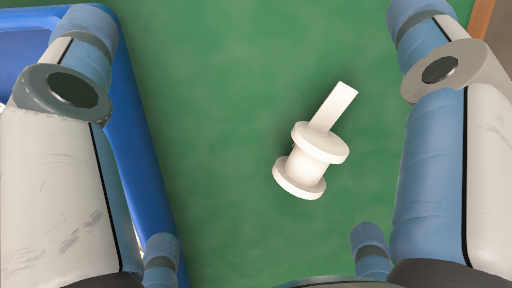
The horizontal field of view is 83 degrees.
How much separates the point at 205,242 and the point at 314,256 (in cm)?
17.7

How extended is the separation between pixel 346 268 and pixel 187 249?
0.265m

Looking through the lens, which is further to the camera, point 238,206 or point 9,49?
point 238,206

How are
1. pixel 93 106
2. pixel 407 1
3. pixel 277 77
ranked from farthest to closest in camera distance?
pixel 277 77, pixel 407 1, pixel 93 106

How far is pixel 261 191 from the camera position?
1.302 ft

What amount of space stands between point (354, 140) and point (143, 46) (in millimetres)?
263

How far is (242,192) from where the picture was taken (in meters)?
0.397

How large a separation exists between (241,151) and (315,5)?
0.182 m

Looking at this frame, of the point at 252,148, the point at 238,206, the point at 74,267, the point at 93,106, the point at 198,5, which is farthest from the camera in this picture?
the point at 238,206

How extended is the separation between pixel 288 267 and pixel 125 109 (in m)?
0.361

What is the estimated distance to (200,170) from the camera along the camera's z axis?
377 millimetres

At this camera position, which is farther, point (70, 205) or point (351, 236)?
point (351, 236)

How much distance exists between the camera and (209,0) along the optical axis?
27.6cm

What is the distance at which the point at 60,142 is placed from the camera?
61 mm

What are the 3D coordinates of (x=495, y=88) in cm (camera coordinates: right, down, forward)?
(5.2, -1.2, 6.3)

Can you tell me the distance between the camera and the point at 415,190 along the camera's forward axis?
5.7 centimetres

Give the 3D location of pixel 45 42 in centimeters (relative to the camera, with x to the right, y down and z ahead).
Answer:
(-20.7, -10.0, 28.5)

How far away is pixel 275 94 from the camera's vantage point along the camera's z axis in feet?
1.068

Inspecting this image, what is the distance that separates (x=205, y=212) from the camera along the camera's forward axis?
1.360 ft

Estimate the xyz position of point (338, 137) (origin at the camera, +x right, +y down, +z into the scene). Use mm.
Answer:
(96, -8, 337)

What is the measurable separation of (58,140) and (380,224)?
0.454 metres

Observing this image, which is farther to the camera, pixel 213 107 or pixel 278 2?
pixel 213 107

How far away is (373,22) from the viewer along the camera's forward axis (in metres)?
0.289
